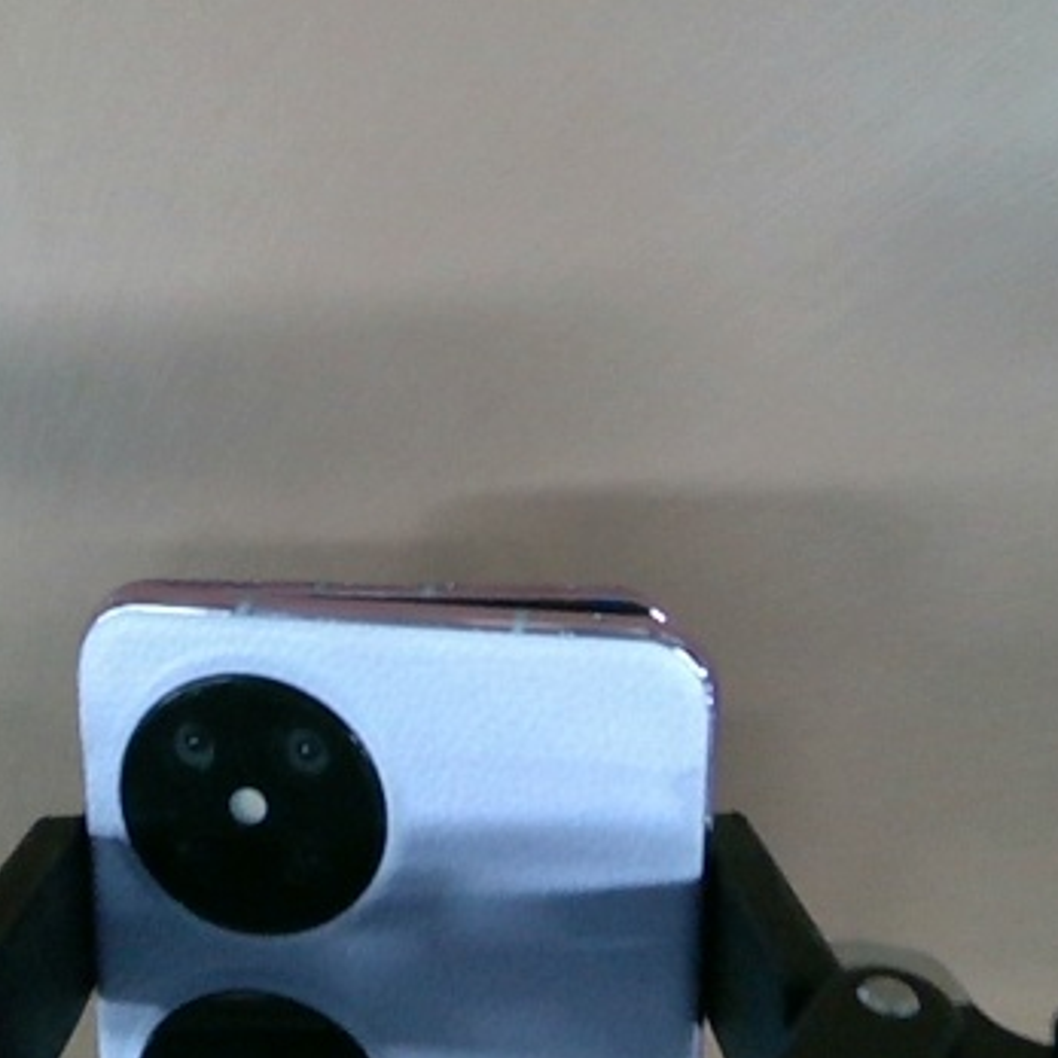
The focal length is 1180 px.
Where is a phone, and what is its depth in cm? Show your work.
Location: (394, 821)
Endpoints: (96, 862), (702, 862)
Apparent size = 702 − 96 = 606 px
Real size ≈ 7.0 cm
Distance = focal length × real size / apparent size = 1180 × 7.0 / 606 = 13.6 cm
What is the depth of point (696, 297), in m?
0.20
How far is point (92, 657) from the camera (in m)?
0.13
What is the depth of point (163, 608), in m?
0.13
